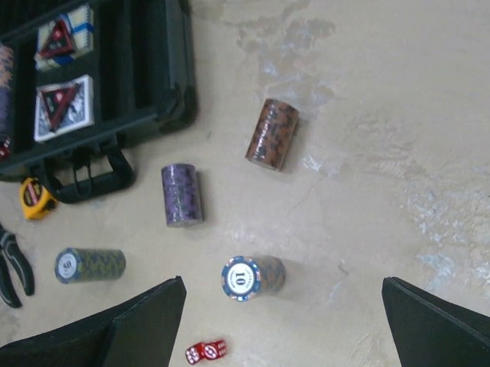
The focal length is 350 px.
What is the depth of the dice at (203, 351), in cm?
38.5
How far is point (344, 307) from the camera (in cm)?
34.0
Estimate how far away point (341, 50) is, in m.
0.390
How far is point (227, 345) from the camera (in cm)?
37.3
